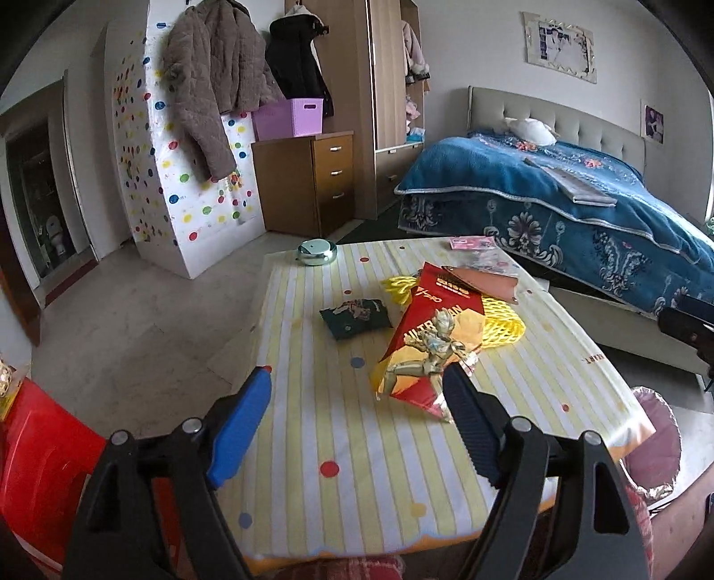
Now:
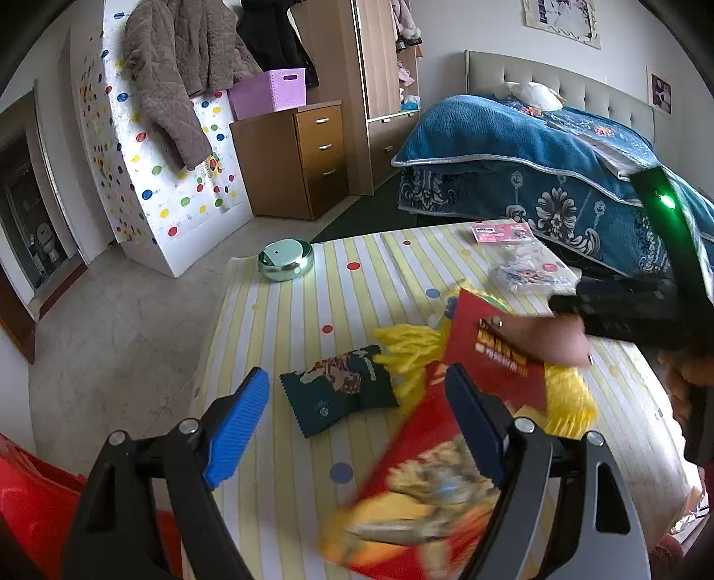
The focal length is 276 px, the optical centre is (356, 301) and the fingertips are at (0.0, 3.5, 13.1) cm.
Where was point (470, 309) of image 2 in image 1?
[434, 269]
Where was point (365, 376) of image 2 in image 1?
[373, 310]
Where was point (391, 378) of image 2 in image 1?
[388, 312]
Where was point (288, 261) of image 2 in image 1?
[320, 251]
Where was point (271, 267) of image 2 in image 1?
[307, 255]
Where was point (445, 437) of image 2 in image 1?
[428, 318]
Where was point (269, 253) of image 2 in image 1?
[306, 246]
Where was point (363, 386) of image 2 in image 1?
[371, 316]
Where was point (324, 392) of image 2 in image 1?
[348, 319]
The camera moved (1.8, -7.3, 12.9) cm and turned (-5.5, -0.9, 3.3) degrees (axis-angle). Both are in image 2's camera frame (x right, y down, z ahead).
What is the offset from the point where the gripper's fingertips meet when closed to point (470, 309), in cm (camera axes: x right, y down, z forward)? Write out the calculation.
In image 1: (434, 269)
Lens distortion: small
Without the rotation = (434, 269) rotated by (5.5, 0.9, -3.3) degrees = (437, 237)
Disparity in y = 237 - 309 = -72 px
Pixels from centre = 237 - 301 = -64 px
Depth = (focal length * move down - pixels from centre * move ahead) / disparity = (276 * (-7.3) - (-64) * 12.9) / (-72) = (-2014.8 - (-825.6)) / (-72) = -1189.2 / (-72) = 16.5 cm
Right of the camera: about 7.2 cm
Down from the camera: about 0.5 cm
Offset = (right, down, depth) - fingertips = (7.2, 0.5, 16.5) - (0.0, 3.5, 13.1) = (7.2, -3.0, 3.4) cm
Between the fingers? no
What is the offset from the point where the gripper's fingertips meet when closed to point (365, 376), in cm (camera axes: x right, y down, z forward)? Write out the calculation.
In image 1: (373, 310)
Lens distortion: small
Without the rotation = (373, 310) rotated by (5.5, 0.9, -3.3) degrees = (377, 282)
Disparity in y = 282 - 376 = -94 px
Pixels from centre = 282 - 301 = -19 px
Depth = (focal length * move down - pixels from centre * move ahead) / disparity = (276 * (-7.3) - (-19) * 12.9) / (-94) = (-2014.8 - (-245.1)) / (-94) = -1769.7 / (-94) = 18.8 cm
Right of the camera = (x - centre x) * depth / focal length = (365 - 356) * 18.8 / 276 = 0.6 cm
Down from the camera = (y - centre y) * depth / focal length = (376 - 301) * 18.8 / 276 = 5.1 cm
Offset = (right, down, depth) - fingertips = (0.6, 5.1, 18.8) - (0.0, 3.5, 13.1) = (0.6, 1.6, 5.7) cm
Between the fingers? no
